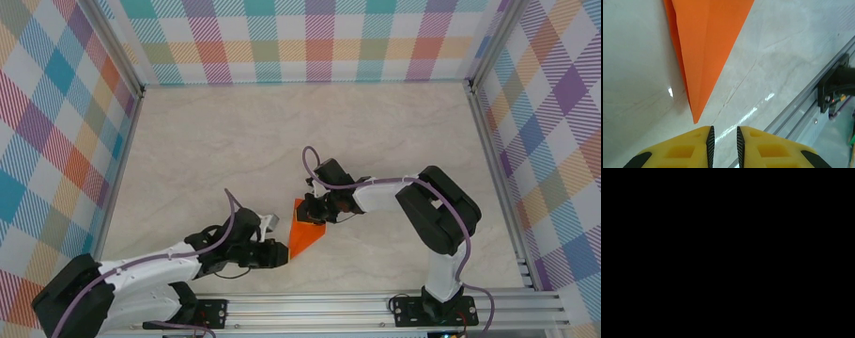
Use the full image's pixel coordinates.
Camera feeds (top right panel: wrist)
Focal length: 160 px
Question: how far from the small bright orange paper plane near (714, 26) are the gripper tips right now
Answer: I estimate 8 cm.

